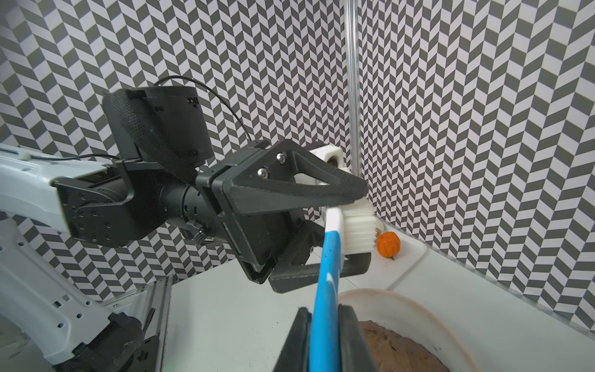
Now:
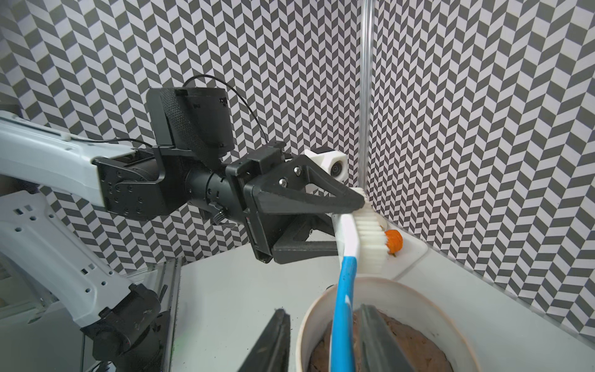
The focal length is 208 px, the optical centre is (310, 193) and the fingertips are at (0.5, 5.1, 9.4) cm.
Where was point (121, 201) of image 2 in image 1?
[86, 227]
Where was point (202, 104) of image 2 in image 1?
[166, 106]
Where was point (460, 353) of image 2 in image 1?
[463, 369]
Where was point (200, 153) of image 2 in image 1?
[167, 164]
